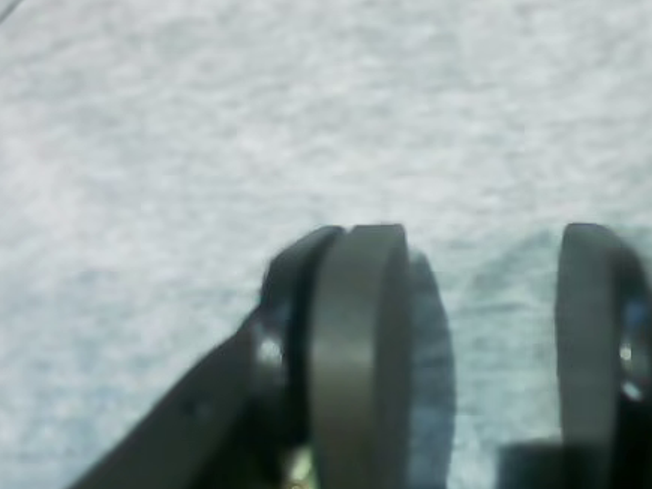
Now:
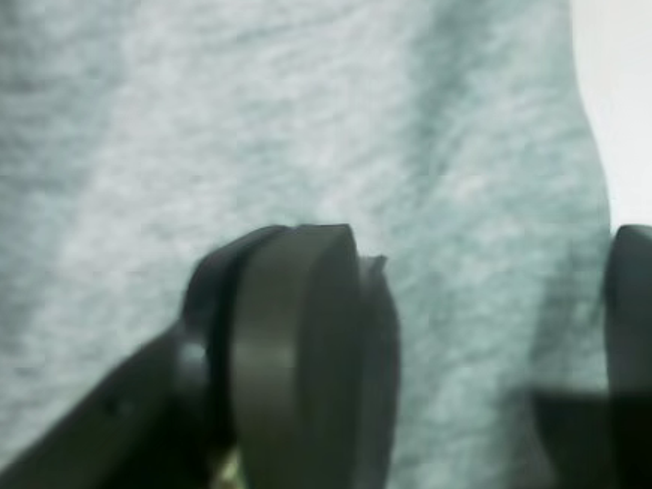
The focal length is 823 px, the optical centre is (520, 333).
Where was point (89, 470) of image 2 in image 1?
on the gripper
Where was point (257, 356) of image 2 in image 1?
moved
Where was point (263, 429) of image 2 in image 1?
moved
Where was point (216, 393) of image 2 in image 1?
on the gripper
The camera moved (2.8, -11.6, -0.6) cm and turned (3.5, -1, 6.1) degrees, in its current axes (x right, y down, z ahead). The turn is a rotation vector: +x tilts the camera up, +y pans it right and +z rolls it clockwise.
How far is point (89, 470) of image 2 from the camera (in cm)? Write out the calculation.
In image 1: it moves with the camera, so can't triangulate
Depth ≈ 7.0 cm
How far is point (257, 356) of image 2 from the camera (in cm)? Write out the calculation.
In image 1: it moved, so can't triangulate
Depth ≈ 8.3 cm
